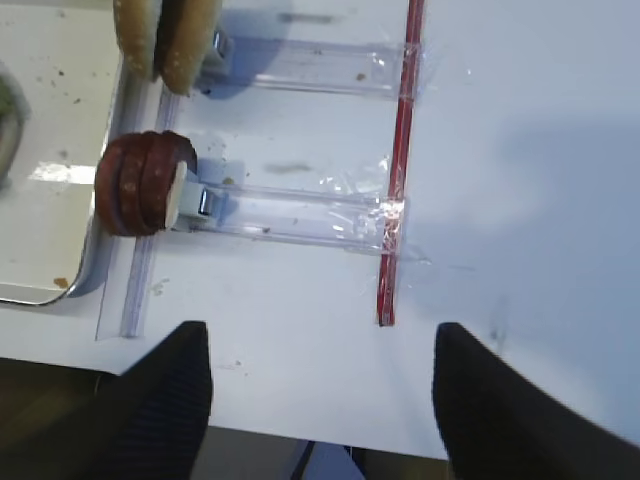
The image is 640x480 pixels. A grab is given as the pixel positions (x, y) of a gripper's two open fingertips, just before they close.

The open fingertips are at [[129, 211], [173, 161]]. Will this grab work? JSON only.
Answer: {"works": false, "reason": "too_narrow"}

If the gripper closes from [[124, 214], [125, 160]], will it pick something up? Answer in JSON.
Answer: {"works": false, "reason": "too_narrow"}

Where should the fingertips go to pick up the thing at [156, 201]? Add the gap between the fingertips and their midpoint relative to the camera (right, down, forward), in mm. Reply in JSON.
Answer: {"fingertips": [[140, 251], [173, 123]], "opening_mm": 82, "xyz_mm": [-102, -24, 303]}

